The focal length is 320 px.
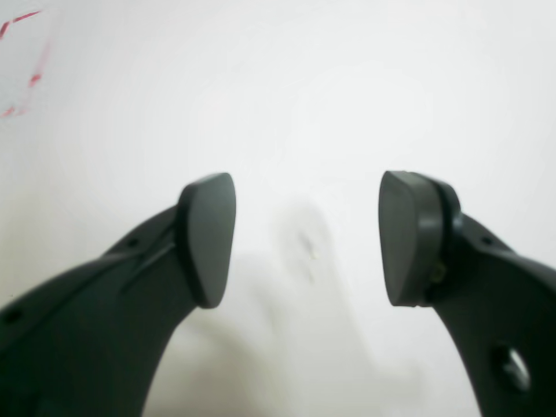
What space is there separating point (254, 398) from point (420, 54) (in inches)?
8.86

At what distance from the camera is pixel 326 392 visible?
0.135 m

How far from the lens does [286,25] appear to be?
0.255m

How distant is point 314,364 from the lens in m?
0.142

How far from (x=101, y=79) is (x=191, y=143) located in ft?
0.438

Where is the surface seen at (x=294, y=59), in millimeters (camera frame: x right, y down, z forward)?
(13, -111, 234)

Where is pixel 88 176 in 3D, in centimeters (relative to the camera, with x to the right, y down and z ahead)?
(-13.3, -2.2, 23.9)

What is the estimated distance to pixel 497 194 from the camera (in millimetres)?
151

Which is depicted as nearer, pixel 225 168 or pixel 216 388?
pixel 216 388

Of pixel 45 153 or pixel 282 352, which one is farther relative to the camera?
pixel 45 153

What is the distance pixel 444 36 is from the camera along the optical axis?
8.00 inches

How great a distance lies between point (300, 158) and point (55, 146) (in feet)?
0.657

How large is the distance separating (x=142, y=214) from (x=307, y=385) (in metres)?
0.143

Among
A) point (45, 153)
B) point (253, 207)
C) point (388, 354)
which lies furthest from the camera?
point (45, 153)

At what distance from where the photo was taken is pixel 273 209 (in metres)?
0.183

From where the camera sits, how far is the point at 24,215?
0.239m

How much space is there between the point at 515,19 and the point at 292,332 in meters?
0.245

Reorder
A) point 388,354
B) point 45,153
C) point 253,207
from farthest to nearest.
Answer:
point 45,153, point 253,207, point 388,354

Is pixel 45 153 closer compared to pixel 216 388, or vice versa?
pixel 216 388

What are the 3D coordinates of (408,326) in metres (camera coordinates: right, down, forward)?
(0.060, 0.054, 0.138)

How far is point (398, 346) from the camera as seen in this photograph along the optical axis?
0.444 feet

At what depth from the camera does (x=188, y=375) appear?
156mm

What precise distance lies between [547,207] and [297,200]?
0.419ft
